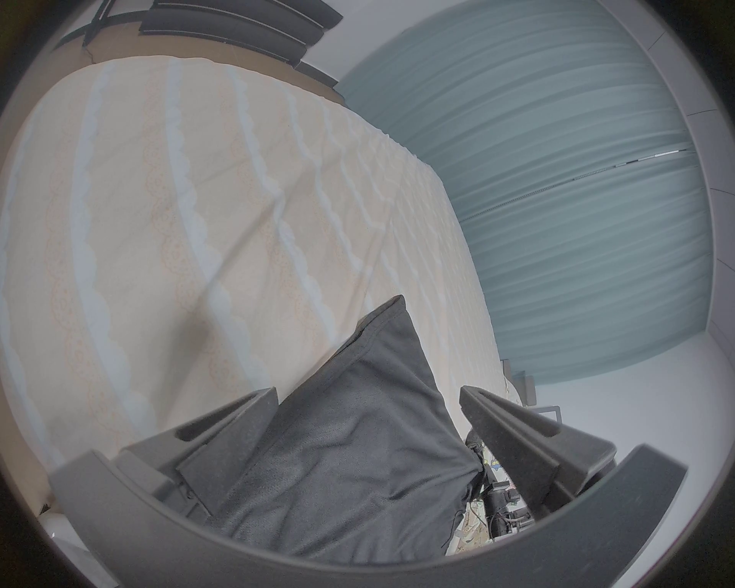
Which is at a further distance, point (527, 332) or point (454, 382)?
point (527, 332)

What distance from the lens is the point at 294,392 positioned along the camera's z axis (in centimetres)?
13.2

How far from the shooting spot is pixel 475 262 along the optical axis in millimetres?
1389

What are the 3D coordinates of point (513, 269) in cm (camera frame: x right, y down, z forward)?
(109.3, -18.6, 126.2)

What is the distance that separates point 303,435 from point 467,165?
5.372ft

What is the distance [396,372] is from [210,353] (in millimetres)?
194

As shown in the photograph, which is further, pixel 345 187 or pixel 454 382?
pixel 454 382

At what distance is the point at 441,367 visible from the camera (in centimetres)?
34.7

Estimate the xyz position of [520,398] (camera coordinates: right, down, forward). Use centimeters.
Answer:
(140.4, 94.4, 139.7)

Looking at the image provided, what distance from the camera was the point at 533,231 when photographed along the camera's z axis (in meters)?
1.09

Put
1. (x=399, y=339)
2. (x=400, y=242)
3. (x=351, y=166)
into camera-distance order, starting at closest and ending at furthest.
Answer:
(x=399, y=339), (x=351, y=166), (x=400, y=242)

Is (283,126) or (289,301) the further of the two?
(283,126)

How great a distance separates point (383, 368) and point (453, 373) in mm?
269

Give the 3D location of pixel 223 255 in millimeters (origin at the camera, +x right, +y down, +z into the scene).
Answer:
(-99, -27, 119)

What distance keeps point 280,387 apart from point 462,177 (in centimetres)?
159.6

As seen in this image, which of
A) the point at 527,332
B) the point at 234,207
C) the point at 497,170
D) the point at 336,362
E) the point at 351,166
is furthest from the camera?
the point at 527,332

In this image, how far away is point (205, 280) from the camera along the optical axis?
0.11 metres

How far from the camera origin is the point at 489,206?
3.904 ft

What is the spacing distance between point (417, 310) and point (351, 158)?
0.913ft

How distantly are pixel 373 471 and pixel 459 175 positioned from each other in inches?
63.56

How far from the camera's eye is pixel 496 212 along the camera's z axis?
3.881 ft

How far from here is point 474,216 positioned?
1270 millimetres

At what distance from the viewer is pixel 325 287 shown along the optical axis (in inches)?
7.38
